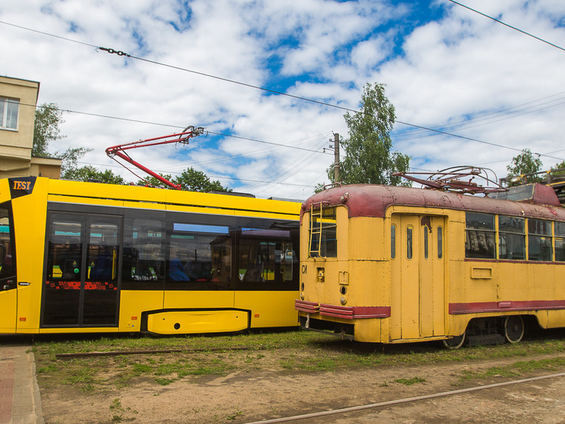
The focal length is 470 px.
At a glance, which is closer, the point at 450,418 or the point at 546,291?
the point at 450,418

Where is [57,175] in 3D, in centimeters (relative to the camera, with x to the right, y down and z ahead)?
(-1119, -181, 2407)

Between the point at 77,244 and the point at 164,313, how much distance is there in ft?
7.61

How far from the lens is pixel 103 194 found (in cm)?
1023

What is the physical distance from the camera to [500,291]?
10244 mm

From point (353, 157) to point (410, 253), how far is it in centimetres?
1996

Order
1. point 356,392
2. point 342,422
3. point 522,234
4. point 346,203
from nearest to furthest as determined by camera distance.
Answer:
1. point 342,422
2. point 356,392
3. point 346,203
4. point 522,234

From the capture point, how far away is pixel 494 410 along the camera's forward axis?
18.6 ft

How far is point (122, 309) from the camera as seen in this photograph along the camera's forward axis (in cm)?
1004

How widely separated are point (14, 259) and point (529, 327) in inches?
516

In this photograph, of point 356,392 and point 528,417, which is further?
point 356,392

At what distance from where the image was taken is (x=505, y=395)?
6.34m

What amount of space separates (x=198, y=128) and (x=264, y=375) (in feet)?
33.7

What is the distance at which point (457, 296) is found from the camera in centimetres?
953

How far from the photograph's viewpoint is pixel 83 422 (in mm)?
5061

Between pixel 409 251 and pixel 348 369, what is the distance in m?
2.65

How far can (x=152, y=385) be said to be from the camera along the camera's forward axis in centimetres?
655

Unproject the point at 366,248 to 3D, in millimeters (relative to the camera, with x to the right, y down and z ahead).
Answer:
(1585, 701, 8811)

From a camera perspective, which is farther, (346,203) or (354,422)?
(346,203)

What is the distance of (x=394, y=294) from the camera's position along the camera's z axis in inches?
348

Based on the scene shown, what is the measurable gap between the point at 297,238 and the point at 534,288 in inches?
227

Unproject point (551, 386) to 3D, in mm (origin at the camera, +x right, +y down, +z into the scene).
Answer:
(4021, 2610, 6865)

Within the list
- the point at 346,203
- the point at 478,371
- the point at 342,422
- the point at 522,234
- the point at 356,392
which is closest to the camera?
the point at 342,422
